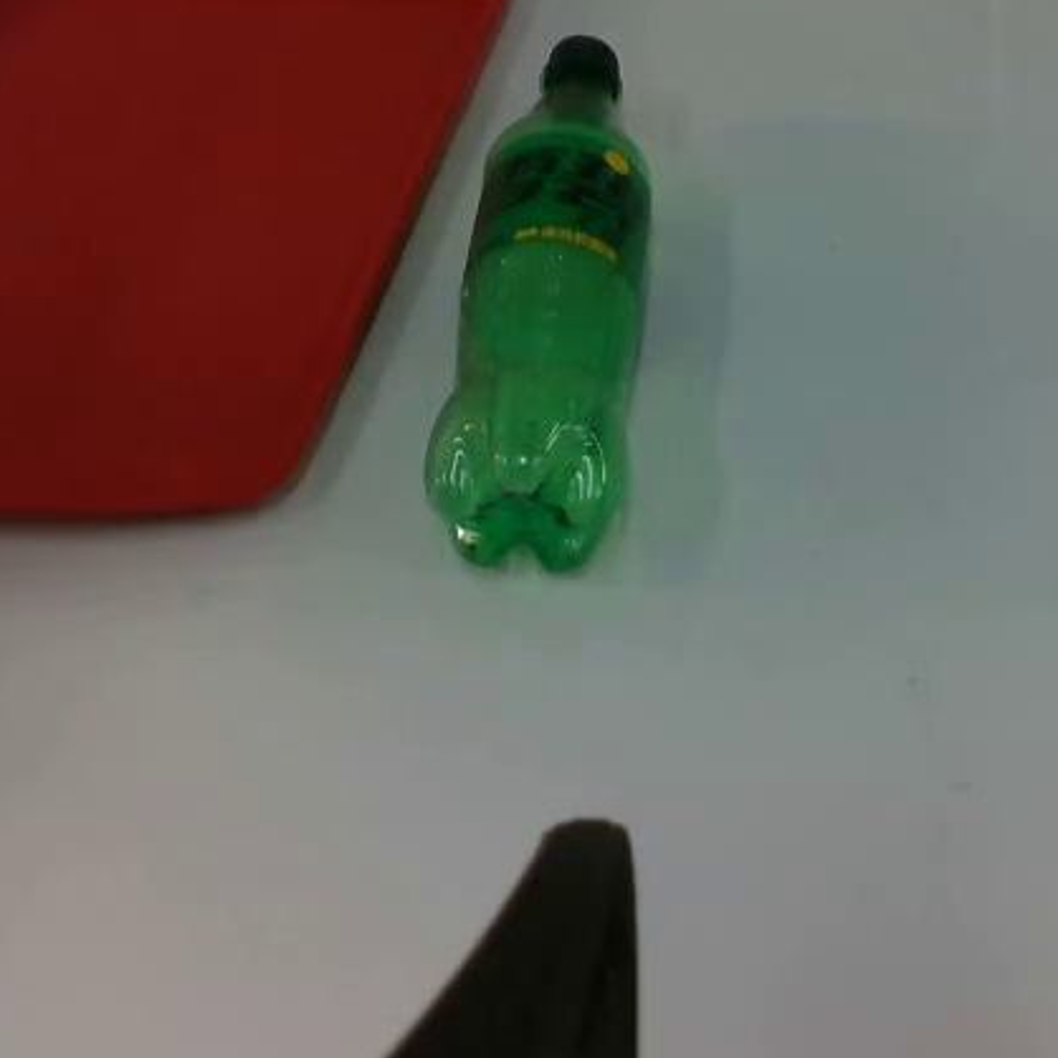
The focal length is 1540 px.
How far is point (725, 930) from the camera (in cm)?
41.0
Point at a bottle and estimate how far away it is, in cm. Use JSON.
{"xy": [527, 446], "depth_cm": 46.2}
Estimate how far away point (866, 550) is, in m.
0.494
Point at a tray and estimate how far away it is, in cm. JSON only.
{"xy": [183, 84], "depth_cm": 65.4}
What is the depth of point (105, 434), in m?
0.524
